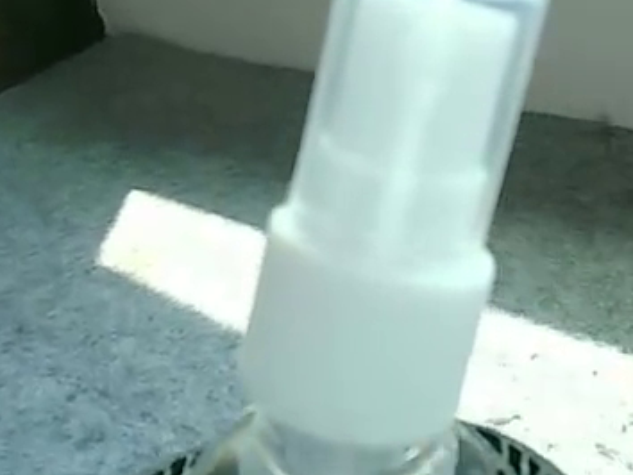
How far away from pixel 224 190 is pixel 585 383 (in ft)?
0.849

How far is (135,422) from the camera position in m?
0.356

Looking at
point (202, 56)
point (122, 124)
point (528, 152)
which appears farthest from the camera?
point (202, 56)

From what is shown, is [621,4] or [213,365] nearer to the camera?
[213,365]

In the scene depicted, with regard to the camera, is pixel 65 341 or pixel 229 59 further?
pixel 229 59

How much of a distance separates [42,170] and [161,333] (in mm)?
217

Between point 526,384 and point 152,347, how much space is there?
0.180 m

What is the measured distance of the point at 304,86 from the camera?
58.3 centimetres

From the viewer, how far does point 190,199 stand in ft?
1.626

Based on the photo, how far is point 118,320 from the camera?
16.43 inches

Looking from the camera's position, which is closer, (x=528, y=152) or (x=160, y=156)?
(x=528, y=152)

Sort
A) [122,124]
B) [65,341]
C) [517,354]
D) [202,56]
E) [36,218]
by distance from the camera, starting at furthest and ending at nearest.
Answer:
[202,56], [122,124], [36,218], [65,341], [517,354]

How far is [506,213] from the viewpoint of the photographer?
41.9cm

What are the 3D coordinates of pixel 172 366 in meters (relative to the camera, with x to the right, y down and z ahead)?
(-0.067, 0.061, 0.380)

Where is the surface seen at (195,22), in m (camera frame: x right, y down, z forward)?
(-0.094, -0.168, 0.656)

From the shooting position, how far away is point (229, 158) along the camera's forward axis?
52.6 centimetres

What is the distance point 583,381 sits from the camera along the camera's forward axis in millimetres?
319

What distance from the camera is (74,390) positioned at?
1.255ft

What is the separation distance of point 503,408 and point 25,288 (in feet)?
0.908

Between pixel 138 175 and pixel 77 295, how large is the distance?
0.379 ft

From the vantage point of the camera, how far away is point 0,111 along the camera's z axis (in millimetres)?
658

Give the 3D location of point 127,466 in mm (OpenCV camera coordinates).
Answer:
(-78, 96, 336)

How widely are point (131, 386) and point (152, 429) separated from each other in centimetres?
3.2
